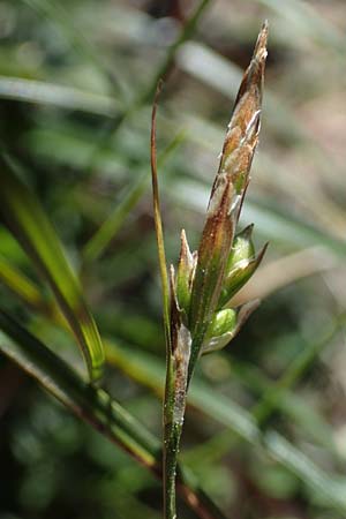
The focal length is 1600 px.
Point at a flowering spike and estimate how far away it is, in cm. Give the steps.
Location: (226, 196)
Opposite edges: (192, 369), (264, 23)
Apparent size = sqrt((264 - 192)^2 + (369 - 23)^2) = 353 px
Real size ≈ 1.8 cm
Depth = focal length * real size / apparent size = 1600 * 1.8 / 353 = 8.2 cm
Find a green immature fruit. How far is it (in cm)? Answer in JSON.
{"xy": [240, 268], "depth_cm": 8.4}
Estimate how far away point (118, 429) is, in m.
0.09
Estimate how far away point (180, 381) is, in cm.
8.0
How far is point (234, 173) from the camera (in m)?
0.08
